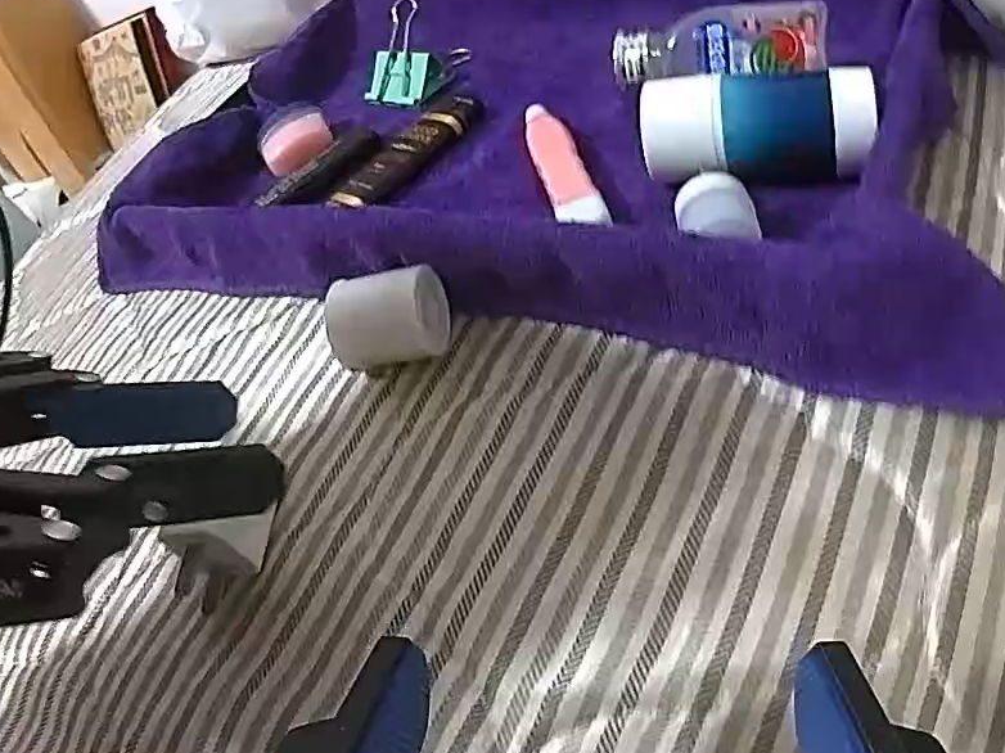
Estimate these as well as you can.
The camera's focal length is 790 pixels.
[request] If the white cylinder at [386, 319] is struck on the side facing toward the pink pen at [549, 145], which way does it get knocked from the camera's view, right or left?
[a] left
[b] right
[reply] a
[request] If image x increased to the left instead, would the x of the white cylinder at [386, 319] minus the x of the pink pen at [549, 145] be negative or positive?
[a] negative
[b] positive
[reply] b
